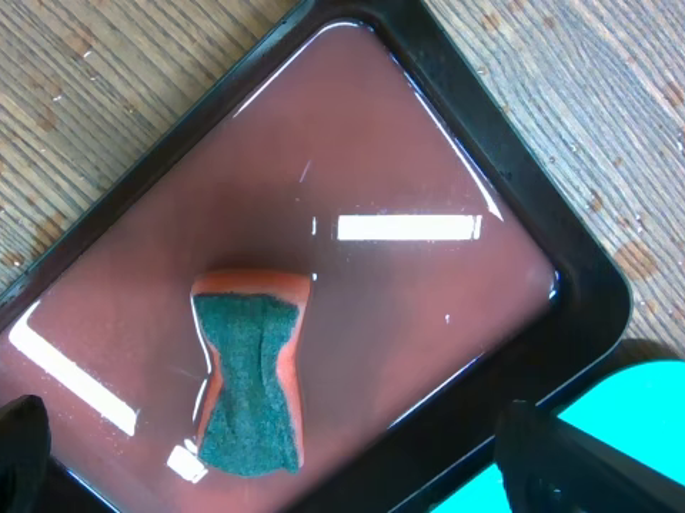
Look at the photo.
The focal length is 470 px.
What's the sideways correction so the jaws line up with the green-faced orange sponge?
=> The side offset from the fingertips to the green-faced orange sponge works out to 10 mm to the left.
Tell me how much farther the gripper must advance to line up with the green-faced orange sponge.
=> The gripper's remaining advance to be level with the green-faced orange sponge is 89 mm.
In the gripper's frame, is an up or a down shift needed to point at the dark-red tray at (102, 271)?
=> In the end effector's frame, the vertical direction toward the dark-red tray at (102, 271) is down.
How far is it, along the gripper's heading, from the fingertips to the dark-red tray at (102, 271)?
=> Depth-wise, along the approach, the dark-red tray lies in front of the fingers by 122 mm.
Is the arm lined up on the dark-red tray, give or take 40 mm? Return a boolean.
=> False
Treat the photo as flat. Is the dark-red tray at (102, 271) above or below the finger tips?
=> In the photo, the dark-red tray at (102, 271) is above the finger tips.
